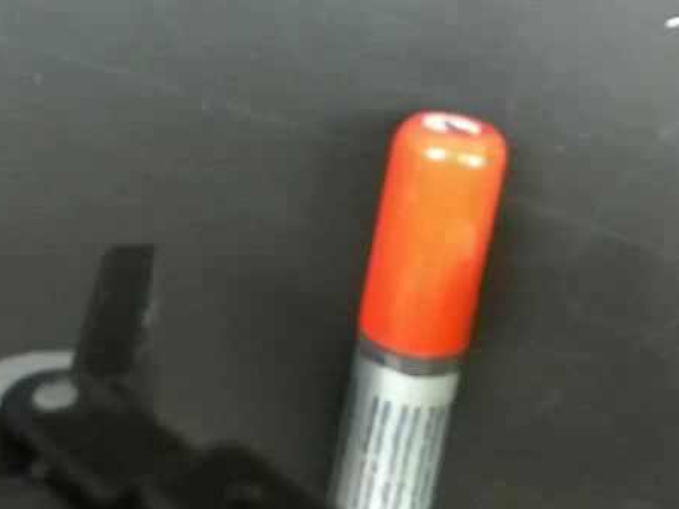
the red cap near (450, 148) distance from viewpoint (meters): 0.170
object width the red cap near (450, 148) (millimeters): 18
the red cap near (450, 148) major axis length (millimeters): 39
